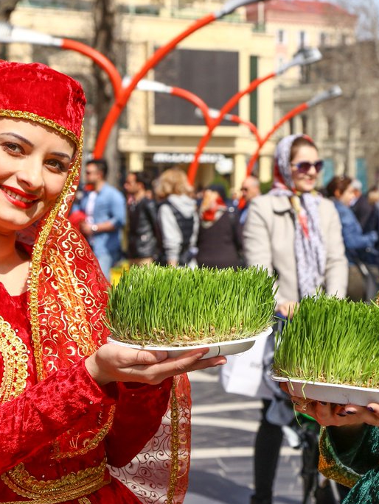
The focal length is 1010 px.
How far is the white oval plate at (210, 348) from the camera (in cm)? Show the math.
Edge pixels: (109, 342), (272, 331)
True size ≈ 30.5 cm
Size in pixels = √((272 - 109)² + (342 - 331)²) = 163 px
Depth = focal length × true size / size in pixels = 1010 × 30.5 / 163 = 189.0 cm
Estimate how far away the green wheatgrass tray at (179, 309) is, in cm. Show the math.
Edge pixels: (106, 309), (273, 312)
True size ≈ 31.3 cm
Size in pixels = √((273 - 106)² + (312 - 309)²) = 167 px
Depth = focal length × true size / size in pixels = 1010 × 31.3 / 167 = 189.3 cm
